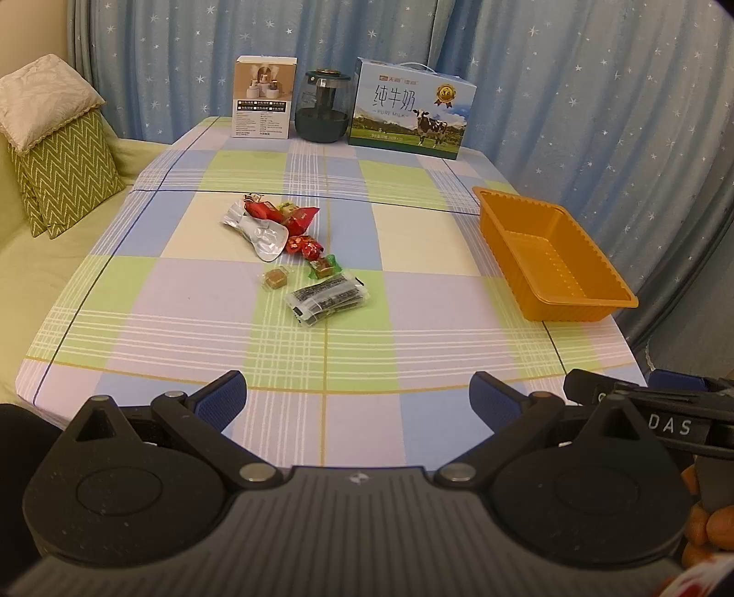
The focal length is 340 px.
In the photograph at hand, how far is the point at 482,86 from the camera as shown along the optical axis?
817 mm

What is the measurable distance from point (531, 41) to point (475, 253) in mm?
733

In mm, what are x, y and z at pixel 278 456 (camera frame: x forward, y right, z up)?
(256, -66, -137)

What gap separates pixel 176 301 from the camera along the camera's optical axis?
35.0cm

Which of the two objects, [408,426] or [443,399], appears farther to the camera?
[443,399]

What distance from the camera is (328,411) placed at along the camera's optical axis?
29.4 centimetres

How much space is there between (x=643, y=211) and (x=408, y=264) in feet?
3.47

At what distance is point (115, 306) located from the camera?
0.33 metres

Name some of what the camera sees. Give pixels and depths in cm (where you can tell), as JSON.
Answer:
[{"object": "brown cube candy", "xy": [275, 279], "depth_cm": 38.8}, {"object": "dark glass jar", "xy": [322, 111]}, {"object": "green-wrapped candy", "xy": [325, 267], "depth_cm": 41.0}, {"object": "milk carton", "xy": [411, 116], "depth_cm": 71.7}, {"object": "empty orange tray", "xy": [527, 294], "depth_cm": 40.0}, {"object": "white box", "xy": [263, 103], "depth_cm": 65.9}]

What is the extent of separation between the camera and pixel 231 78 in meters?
0.96

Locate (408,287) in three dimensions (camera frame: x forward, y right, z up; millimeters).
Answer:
(432, 64, 4)

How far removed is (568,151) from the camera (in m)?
0.86

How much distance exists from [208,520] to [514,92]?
109.4 centimetres

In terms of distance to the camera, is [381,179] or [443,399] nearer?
[443,399]

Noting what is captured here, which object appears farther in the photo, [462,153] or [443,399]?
[462,153]

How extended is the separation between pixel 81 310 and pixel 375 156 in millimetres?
640

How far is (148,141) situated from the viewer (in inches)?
44.88

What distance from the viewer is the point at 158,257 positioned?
0.40 metres
